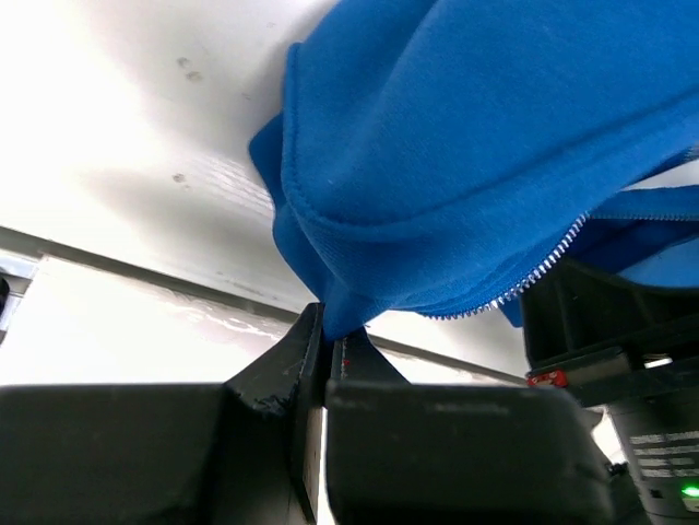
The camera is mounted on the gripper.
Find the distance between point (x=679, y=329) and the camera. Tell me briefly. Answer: Relative to the camera, point (x=679, y=329) sits at a depth of 17.7 cm.
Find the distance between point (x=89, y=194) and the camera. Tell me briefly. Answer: Relative to the camera, point (x=89, y=194) sits at a depth of 15.6 cm.
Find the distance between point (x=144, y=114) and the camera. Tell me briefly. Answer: Relative to the camera, point (x=144, y=114) sits at a depth of 14.7 cm.
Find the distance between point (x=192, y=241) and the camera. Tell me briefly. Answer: Relative to the camera, point (x=192, y=241) sits at a depth of 18.3 cm.
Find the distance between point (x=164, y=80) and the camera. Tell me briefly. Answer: Relative to the camera, point (x=164, y=80) sits at a depth of 14.2 cm.
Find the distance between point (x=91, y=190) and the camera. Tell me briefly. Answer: Relative to the camera, point (x=91, y=190) sits at a depth of 15.5 cm.
